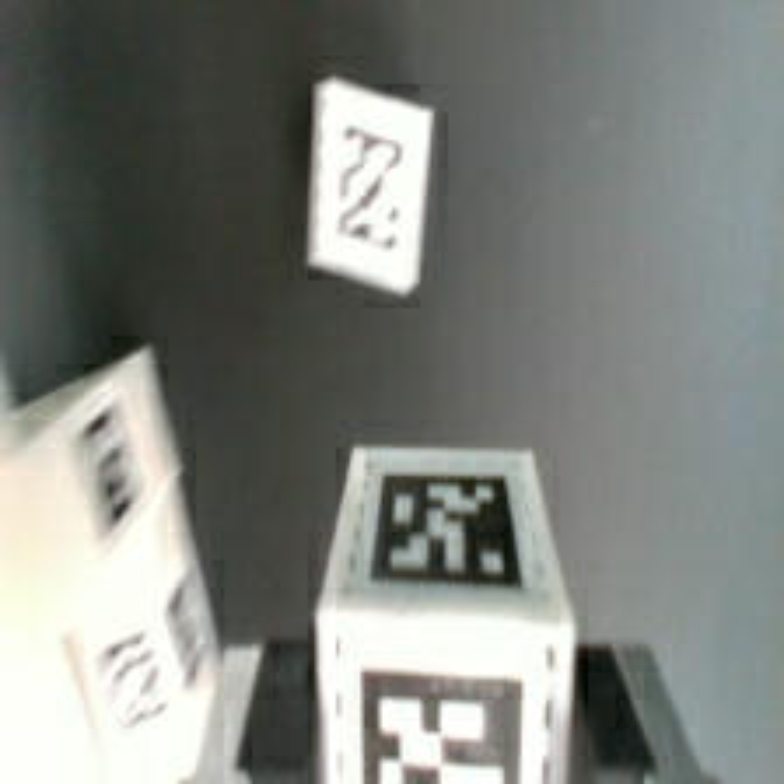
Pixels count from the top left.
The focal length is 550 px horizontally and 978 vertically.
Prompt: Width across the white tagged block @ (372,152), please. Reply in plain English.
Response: For the white tagged block @ (372,152), the width is 3.4 cm.

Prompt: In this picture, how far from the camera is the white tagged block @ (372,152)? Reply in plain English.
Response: From where the picture was taken, the white tagged block @ (372,152) is about 16.7 cm away.

